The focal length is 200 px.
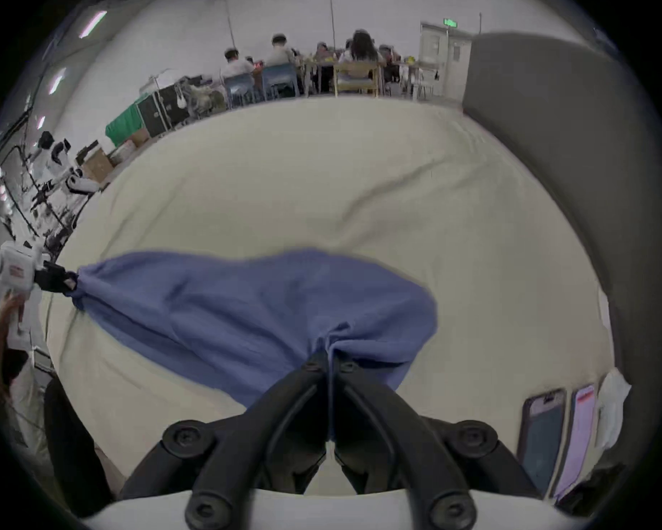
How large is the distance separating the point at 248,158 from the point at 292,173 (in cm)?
16.3

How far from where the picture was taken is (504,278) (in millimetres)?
202

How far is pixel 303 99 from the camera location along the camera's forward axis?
34.13 inches

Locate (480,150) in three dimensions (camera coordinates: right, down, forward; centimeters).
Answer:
(43.4, -33.7, 43.2)

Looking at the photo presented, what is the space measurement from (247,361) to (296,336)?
0.060 metres

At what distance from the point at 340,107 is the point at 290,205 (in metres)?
0.672

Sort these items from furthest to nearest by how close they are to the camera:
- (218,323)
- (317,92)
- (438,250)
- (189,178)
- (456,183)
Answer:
(317,92), (189,178), (456,183), (438,250), (218,323)

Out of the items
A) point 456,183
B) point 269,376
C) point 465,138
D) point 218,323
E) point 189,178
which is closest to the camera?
point 269,376

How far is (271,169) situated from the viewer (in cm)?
37.3

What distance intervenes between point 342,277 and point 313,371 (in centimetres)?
12.2

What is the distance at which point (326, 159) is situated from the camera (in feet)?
1.246

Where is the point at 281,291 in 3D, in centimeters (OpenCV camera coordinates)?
(-5.4, 2.9, 22.1)

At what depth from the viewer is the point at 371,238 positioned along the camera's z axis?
24.9 cm

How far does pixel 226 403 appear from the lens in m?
0.148

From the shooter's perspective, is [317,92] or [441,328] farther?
[317,92]

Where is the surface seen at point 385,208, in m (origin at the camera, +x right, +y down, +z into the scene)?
(0.079, -0.082, 0.282)

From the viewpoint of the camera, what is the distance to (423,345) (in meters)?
0.174

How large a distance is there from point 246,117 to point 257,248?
0.872 m

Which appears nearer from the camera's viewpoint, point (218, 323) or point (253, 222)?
point (218, 323)

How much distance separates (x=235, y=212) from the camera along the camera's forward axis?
301mm

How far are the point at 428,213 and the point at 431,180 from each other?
0.104m

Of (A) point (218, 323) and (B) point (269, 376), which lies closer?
(B) point (269, 376)

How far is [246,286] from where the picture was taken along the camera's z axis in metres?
0.222
